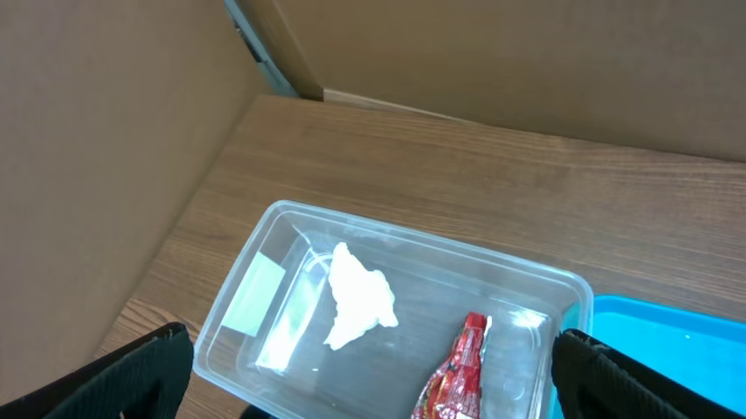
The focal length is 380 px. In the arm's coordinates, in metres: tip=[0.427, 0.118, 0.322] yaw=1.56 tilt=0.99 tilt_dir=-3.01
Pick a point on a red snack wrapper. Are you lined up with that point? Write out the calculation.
Red snack wrapper: pixel (449, 400)
Spot straight below the gripper: (439, 403)
Gap right in the picture ≈ 0.009 m
Gap up in the picture ≈ 0.002 m
Picture right, in the arm's axes = (cos(yaw), sin(yaw)) = (cos(1.56), sin(1.56)) = (0.011, 1.000)
Picture up, in the arm's axes = (-sin(yaw), cos(yaw)) = (-1.000, 0.011)
Move = gap right × picture right + gap up × picture up = 0.009 × (0.011, 1.000) + 0.002 × (-1.000, 0.011) = (-0.002, 0.009) m
New position = tip + move = (0.427, 0.118) + (-0.002, 0.009) = (0.425, 0.127) m
Length of the move = √((-0.002)² + 0.009²) = 0.009 m
Lined up (within 0.02 m)? 0.009 < 0.02, so yes
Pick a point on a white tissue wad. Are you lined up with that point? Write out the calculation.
White tissue wad: pixel (361, 291)
Spot straight below the gripper: (439, 403)
Gap right in the picture ≈ -0.071 m
Gap up in the picture ≈ 0.104 m
Picture right, in the arm's axes = (cos(yaw), sin(yaw)) = (cos(1.56), sin(1.56)) = (0.011, 1.000)
Picture up, in the arm's axes = (-sin(yaw), cos(yaw)) = (-1.000, 0.011)
Move = gap right × picture right + gap up × picture up = -0.071 × (0.011, 1.000) + 0.104 × (-1.000, 0.011) = (-0.105, -0.070) m
New position = tip + move = (0.427, 0.118) + (-0.105, -0.070) = (0.322, 0.048) m
Length of the move = √((-0.105)² + (-0.070)²) = 0.126 m
Lined up (within 0.02 m)? 0.126 ≥ 0.02, so no
